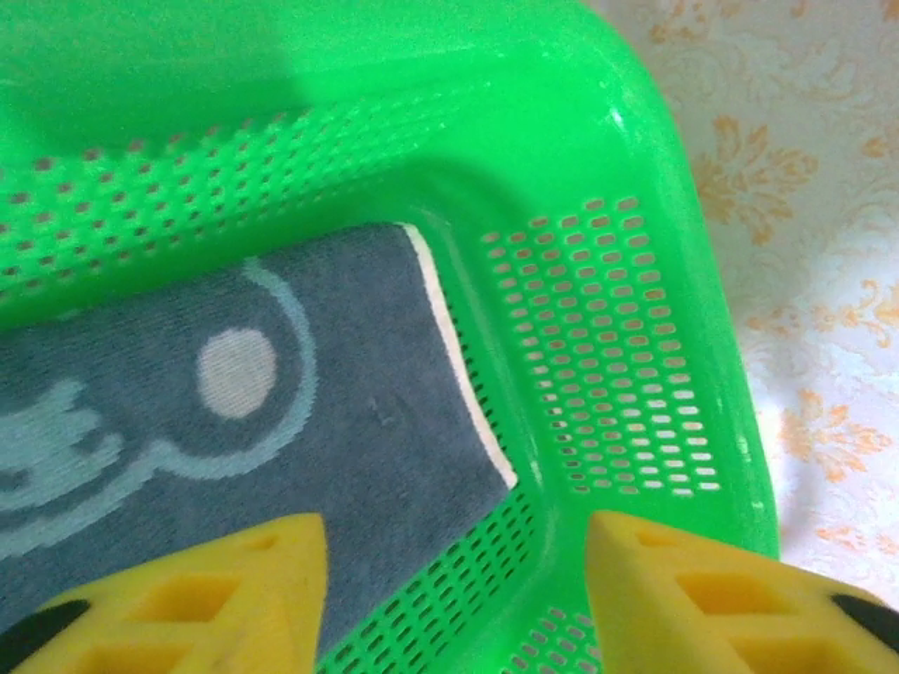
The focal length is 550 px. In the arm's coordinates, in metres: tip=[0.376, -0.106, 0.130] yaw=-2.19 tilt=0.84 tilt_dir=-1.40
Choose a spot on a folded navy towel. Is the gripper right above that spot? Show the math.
Folded navy towel: at (212, 407)
Spot straight below the gripper: (258, 469)
Error right in the picture ≈ -0.015 m
Error up in the picture ≈ 0.020 m
Picture right, in the arm's axes = (cos(yaw), sin(yaw)) = (cos(-2.19), sin(-2.19)) = (-0.580, -0.814)
Picture up, in the arm's axes = (-sin(yaw), cos(yaw)) = (0.814, -0.580)
Move = error right · picture right + error up · picture up = -0.015 · (-0.580, -0.814) + 0.020 · (0.814, -0.580) = (0.025, 0.001) m
Goal = tip + move = (0.376, -0.106) + (0.025, 0.001) = (0.401, -0.105) m
Distance to move = √(0.025² + 0.001²) = 0.025 m
Lined up (within 0.02 m)? 0.025 ≥ 0.02, so no
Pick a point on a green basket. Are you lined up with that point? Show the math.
Green basket: at (618, 365)
Spot straight below the gripper: (258, 469)
Error right in the picture ≈ 0.128 m
Error up in the picture ≈ 0.035 m
Picture right, in the arm's axes = (cos(yaw), sin(yaw)) = (cos(-2.19), sin(-2.19)) = (-0.580, -0.814)
Picture up, in the arm's axes = (-sin(yaw), cos(yaw)) = (0.814, -0.580)
Move = error right · picture right + error up · picture up = 0.128 · (-0.580, -0.814) + 0.035 · (0.814, -0.580) = (-0.046, -0.124) m
Goal = tip + move = (0.376, -0.106) + (-0.046, -0.124) = (0.330, -0.230) m
Distance to move = √((-0.046)² + (-0.124)²) = 0.132 m
Lined up (within 0.02 m)? 0.132 ≥ 0.02, so no
